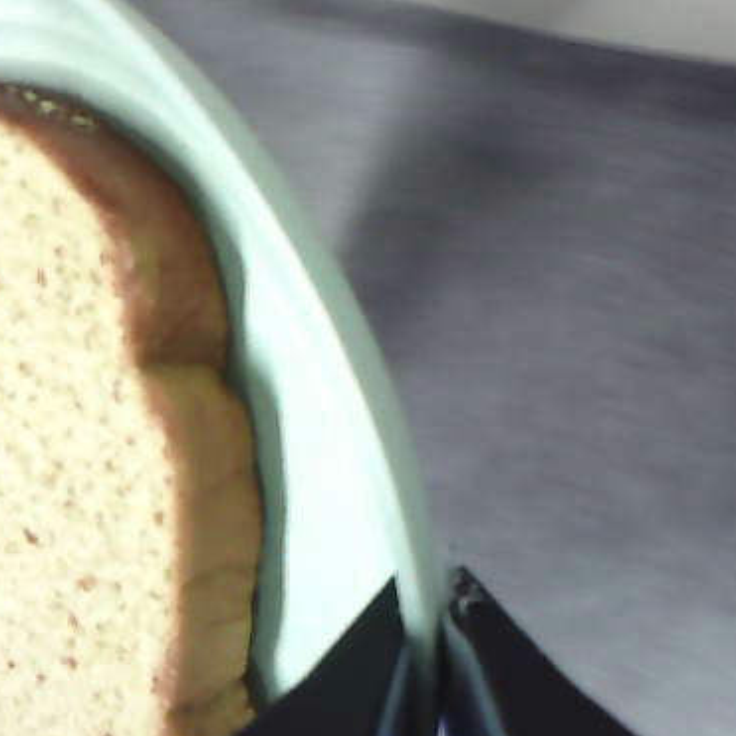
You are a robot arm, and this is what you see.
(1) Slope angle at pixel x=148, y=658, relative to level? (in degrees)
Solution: approx. 15°
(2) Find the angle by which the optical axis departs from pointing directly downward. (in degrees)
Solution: approx. 30°
